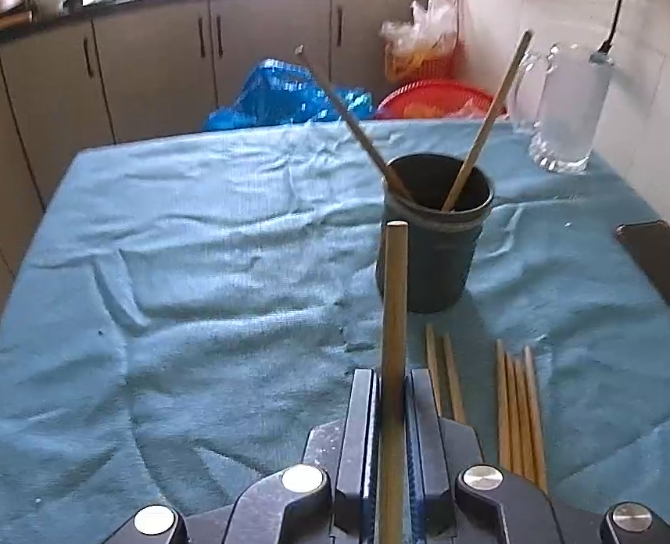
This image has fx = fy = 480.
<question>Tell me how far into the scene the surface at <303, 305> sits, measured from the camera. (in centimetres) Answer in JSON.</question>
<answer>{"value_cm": 38.6}</answer>
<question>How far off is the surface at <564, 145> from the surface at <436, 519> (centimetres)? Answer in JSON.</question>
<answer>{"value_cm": 57.2}</answer>
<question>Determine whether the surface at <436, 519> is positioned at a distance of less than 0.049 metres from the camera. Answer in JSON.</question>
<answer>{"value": false}</answer>
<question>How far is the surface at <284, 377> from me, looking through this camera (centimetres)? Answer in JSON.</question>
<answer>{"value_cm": 33.5}</answer>
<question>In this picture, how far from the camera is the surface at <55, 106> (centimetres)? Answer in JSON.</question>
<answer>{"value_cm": 132.5}</answer>
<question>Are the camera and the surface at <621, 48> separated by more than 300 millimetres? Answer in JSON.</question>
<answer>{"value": true}</answer>
